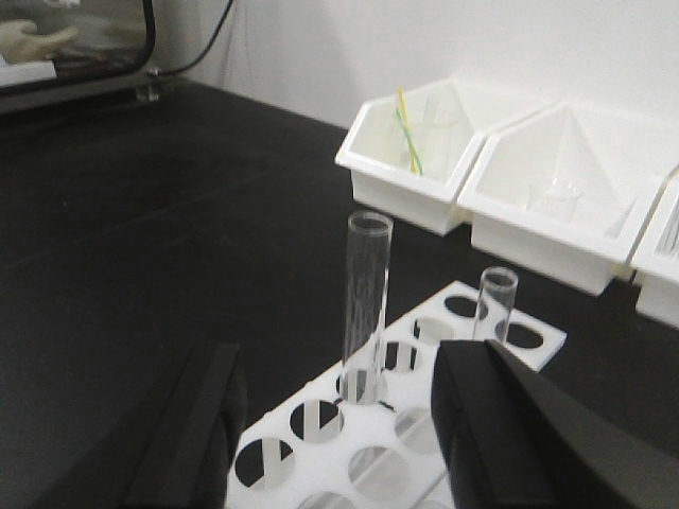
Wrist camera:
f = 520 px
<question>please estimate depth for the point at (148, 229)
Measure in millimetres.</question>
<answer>It's 613 mm away.</answer>
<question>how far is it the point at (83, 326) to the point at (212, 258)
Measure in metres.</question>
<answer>Roughly 0.147 m.</answer>
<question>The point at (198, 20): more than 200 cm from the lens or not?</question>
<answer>nope</answer>
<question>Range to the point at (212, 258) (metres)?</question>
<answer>Looks like 0.562 m.</answer>
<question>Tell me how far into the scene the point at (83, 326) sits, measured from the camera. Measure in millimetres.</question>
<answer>454 mm, roughly.</answer>
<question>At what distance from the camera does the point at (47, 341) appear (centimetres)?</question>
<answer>Its depth is about 43.3 cm.</answer>
